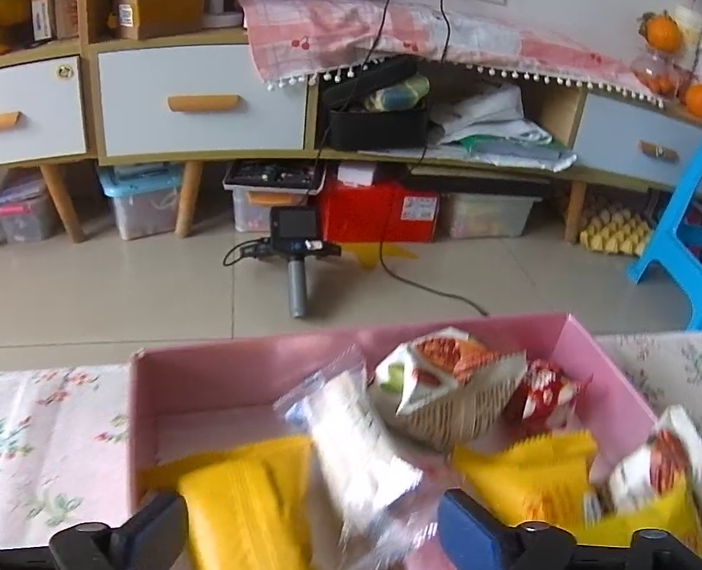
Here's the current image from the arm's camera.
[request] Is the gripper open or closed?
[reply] It looks open.
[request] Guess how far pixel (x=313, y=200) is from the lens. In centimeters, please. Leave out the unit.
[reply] 110.8
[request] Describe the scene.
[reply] An open container holding several packaged items sits on a floral cloth in the foreground, with dark gripper parts at the bottom edge. Behind it, a low cabinet with white drawers and wooden handles stands on a tiled floor. Storage bins and other items are tucked underneath the cabinet.
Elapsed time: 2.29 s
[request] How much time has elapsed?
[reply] 2.29 s
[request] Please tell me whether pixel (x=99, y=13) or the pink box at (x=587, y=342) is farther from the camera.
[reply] pixel (x=99, y=13)
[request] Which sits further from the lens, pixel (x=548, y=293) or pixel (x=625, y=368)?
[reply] pixel (x=548, y=293)
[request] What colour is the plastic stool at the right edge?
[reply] The stool is blue.
